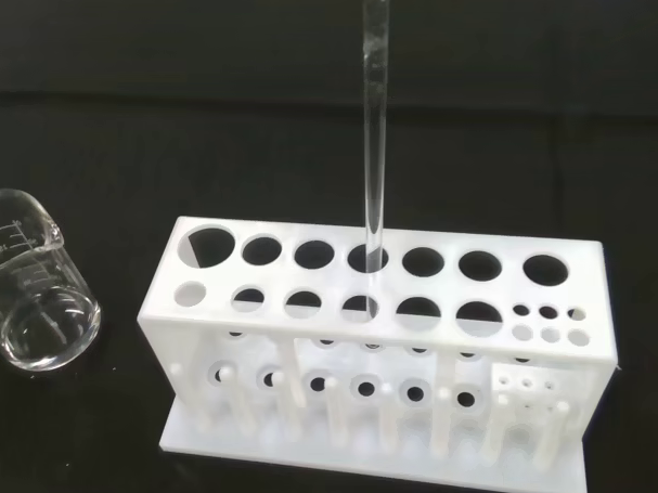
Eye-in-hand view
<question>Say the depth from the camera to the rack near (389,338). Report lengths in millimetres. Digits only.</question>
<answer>310</answer>
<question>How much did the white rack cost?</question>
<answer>The photo can't show its price</answer>
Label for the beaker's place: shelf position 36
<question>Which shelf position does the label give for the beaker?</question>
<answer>The label gives shelf position 36.</answer>
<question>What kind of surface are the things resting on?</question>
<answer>A dark, black surface</answer>
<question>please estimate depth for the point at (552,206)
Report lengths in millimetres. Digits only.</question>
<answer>476</answer>
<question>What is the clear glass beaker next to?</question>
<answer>A white test tube rack</answer>
